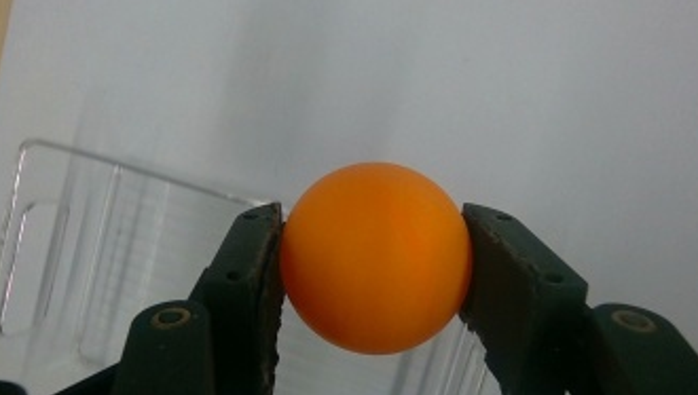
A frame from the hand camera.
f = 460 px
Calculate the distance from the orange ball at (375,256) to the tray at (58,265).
approx 34.9cm
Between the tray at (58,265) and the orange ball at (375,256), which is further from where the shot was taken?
The tray is farther.
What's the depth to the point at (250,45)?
Maybe 30.3cm.
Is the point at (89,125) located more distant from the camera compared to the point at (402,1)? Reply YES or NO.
YES
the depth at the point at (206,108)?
It's roughly 31.0cm from the lens.
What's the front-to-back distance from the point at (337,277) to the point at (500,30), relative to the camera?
Approximately 19.4cm.
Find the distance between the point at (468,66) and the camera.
Its depth is about 27.4cm.
